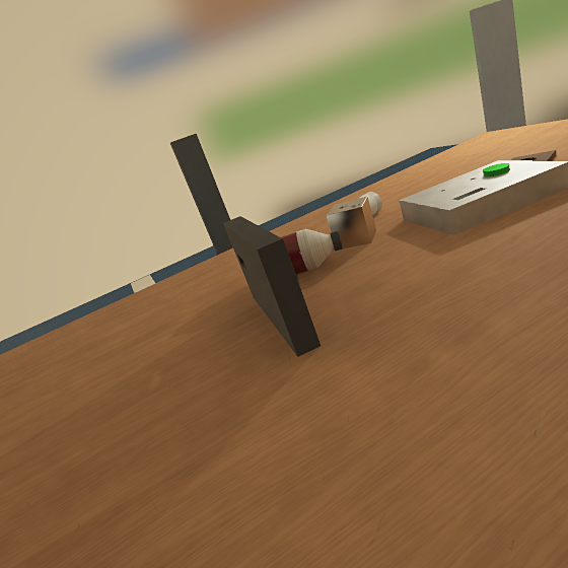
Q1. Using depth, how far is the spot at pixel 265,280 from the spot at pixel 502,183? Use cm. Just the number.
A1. 41.7

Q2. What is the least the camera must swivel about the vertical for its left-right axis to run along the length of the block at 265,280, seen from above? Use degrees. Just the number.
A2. 72

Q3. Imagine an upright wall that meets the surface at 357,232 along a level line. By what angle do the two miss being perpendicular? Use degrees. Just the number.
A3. 90

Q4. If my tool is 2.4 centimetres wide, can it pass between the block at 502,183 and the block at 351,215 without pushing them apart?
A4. Yes.

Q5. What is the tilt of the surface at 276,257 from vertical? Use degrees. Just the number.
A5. 0

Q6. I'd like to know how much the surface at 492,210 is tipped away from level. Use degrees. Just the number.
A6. 90

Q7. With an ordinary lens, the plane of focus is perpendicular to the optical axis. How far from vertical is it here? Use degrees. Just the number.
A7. 21

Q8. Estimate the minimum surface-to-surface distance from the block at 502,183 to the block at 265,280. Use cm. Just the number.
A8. 26.6

